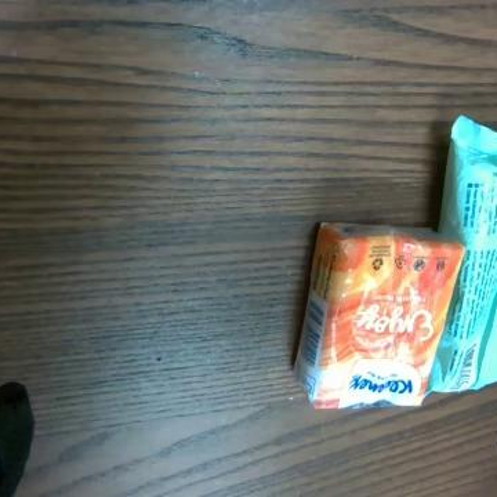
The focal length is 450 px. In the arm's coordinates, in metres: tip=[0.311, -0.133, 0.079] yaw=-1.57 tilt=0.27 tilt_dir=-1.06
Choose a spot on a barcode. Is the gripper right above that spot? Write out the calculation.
Barcode: pixel (316, 312)
Spot straight below the gripper: (204, 265)
Offset right in the picture ≈ 0.042 m
Offset up in the picture ≈ -0.018 m
Picture right, in the arm's axes = (cos(yaw), sin(yaw)) = (cos(-1.57), sin(-1.57)) = (0.001, -1.000)
Picture up, in the arm's axes = (-sin(yaw), cos(yaw)) = (1.000, 0.001)
Move = offset right * picture right + offset up * picture up = 0.042 * (0.001, -1.000) + (-0.018) * (1.000, 0.001) = (-0.018, -0.042) m
New position = tip + move = (0.311, -0.133) + (-0.018, -0.042) = (0.293, -0.175) m
Distance to move = sqrt((-0.018)^2 + (-0.042)^2) = 0.046 m
Lined up (within 0.02 m)? 0.046 >= 0.02, so no
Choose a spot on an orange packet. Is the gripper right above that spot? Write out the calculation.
Orange packet: pixel (384, 267)
Spot straight below the gripper: (204, 265)
Offset right in the picture ≈ 0.063 m
Offset up in the picture ≈ 0.004 m
Picture right, in the arm's axes = (cos(yaw), sin(yaw)) = (cos(-1.57), sin(-1.57)) = (0.001, -1.000)
Picture up, in the arm's axes = (-sin(yaw), cos(yaw)) = (1.000, 0.001)
Move = offset right * picture right + offset up * picture up = 0.063 * (0.001, -1.000) + 0.004 * (1.000, 0.001) = (0.004, -0.063) m
New position = tip + move = (0.311, -0.133) + (0.004, -0.063) = (0.315, -0.196) m
Distance to move = sqrt(0.004^2 + (-0.063)^2) = 0.063 m
Lined up (within 0.02 m)? 0.063 >= 0.02, so no
